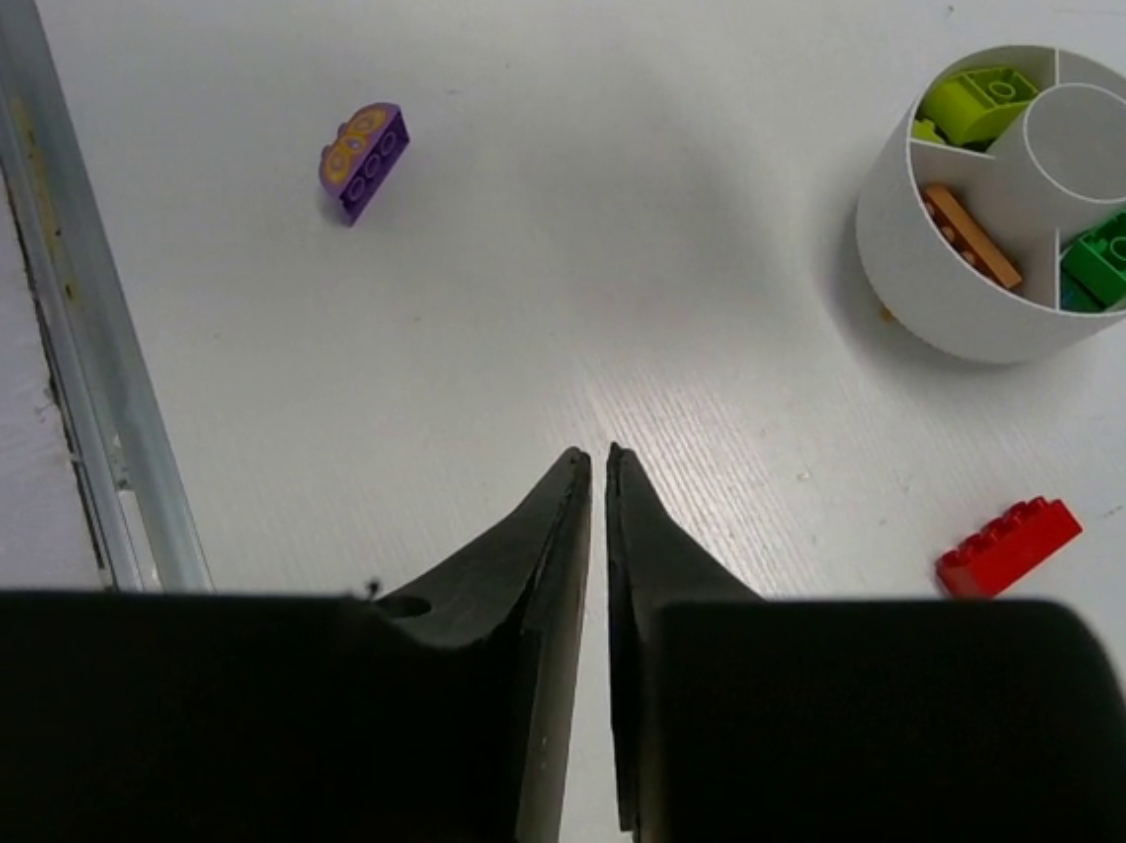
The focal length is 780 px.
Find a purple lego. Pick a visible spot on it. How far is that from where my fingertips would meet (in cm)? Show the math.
Where the fingertips would meet: at (599, 467), depth ≈ 14.9 cm
Purple lego: at (370, 141), depth ≈ 40.4 cm
Forward = object depth − fingertip depth = 40.4 − 14.9 = 25.5 cm
Right of the fingertips ≈ -13.1 cm
Down from the fingertips ≈ -14.2 cm
Total distance = √(forward² + right² + down²) = √(25.5² + (-13.1)² + (-14.2)²) = 32.0 cm
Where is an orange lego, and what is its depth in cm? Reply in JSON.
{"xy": [968, 239], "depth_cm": 37.2}
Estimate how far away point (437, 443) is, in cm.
39.0
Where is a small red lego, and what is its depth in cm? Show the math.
Pixel: (994, 557)
Edges: (988, 523), (1025, 574)
Apparent size = √((1025 − 988)² + (574 − 523)²) = 63 px
Physical size ≈ 3.0 cm
Depth = focal length × physical size ÷ apparent size = 780 × 3.0 ÷ 63 = 37.1 cm
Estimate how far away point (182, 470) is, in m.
0.375
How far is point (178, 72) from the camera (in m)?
0.443
